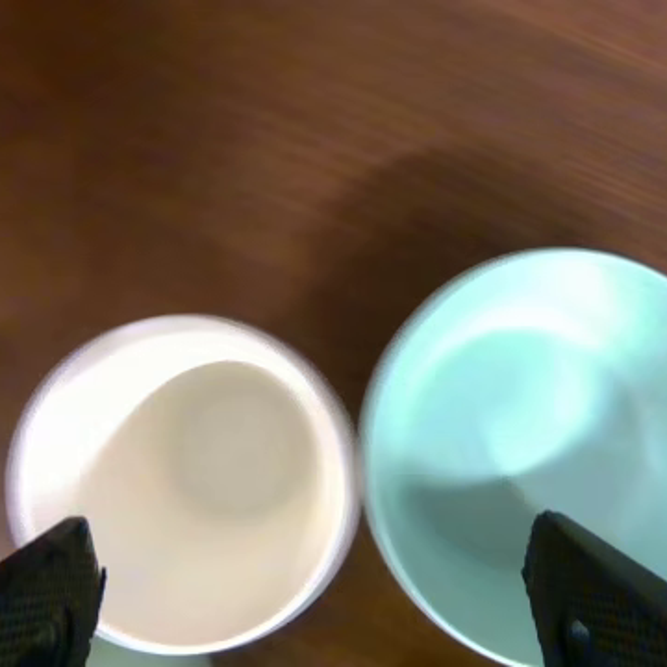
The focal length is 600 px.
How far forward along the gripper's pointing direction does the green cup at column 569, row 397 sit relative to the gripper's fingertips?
That'd be 0.116 metres.
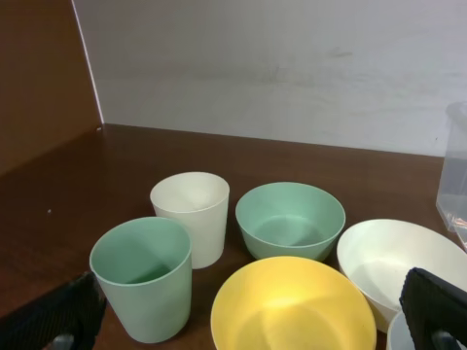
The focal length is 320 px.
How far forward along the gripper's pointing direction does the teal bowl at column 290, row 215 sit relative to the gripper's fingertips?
That'd be 0.274 metres.
